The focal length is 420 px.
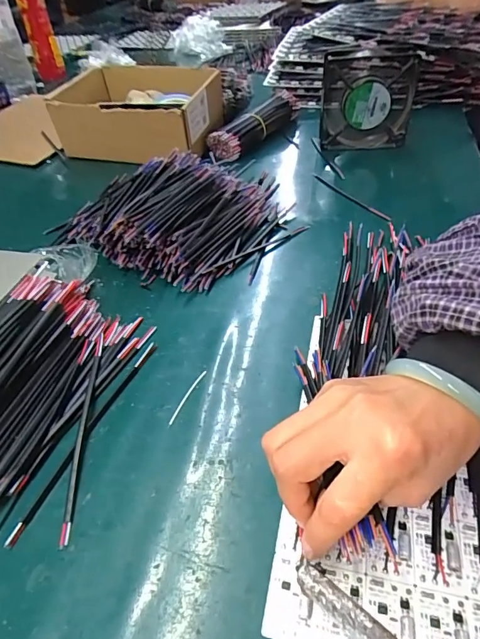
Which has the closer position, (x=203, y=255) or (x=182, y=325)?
(x=182, y=325)

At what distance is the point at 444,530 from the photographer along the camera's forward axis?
245mm

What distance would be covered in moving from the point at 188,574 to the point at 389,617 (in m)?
0.11

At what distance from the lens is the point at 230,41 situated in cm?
119.2

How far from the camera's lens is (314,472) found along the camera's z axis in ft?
0.71

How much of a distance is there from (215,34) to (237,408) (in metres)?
1.27

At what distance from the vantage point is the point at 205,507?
0.878 feet

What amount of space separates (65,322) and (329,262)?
26.4cm

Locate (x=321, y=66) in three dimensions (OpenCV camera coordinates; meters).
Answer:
(0.144, -0.448, 0.742)

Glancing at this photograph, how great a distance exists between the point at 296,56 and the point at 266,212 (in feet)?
1.43

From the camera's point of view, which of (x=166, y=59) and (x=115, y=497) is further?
(x=166, y=59)

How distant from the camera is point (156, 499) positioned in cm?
27.3

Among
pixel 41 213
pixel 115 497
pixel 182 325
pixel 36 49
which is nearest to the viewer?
pixel 115 497

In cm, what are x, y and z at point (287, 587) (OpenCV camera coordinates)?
(2.6, 14.8, 23.0)

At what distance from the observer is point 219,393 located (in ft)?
1.08

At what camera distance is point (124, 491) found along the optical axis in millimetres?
279

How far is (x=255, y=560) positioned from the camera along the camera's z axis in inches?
9.57

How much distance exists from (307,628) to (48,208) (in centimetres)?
55.8

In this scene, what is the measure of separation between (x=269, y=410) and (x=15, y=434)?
0.615 feet

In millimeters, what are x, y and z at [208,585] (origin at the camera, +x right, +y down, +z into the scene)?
(-18, 150, 236)

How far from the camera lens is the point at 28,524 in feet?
0.87

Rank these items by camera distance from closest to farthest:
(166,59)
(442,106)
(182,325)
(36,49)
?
(182,325)
(442,106)
(36,49)
(166,59)

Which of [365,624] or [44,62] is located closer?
[365,624]
